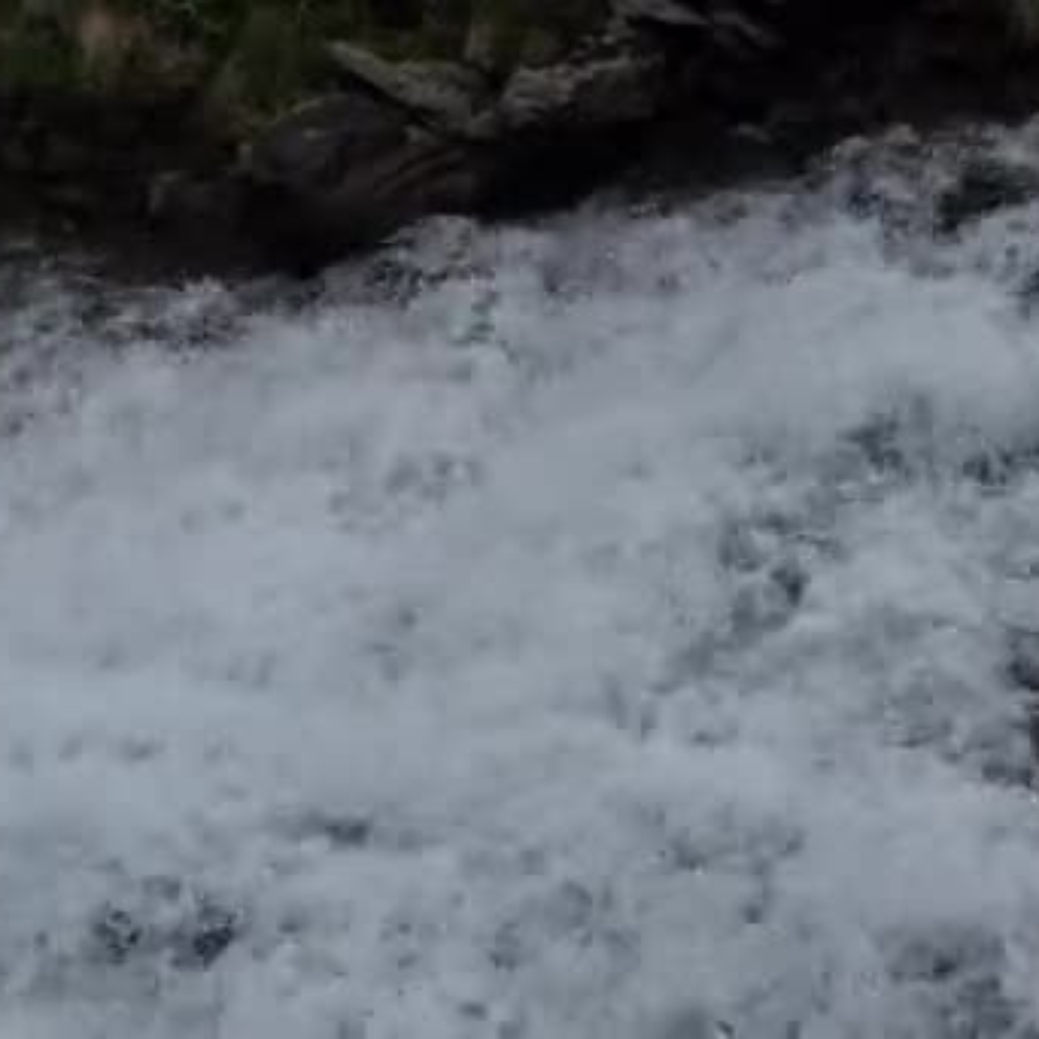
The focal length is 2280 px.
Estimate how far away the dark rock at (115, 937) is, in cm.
763.7
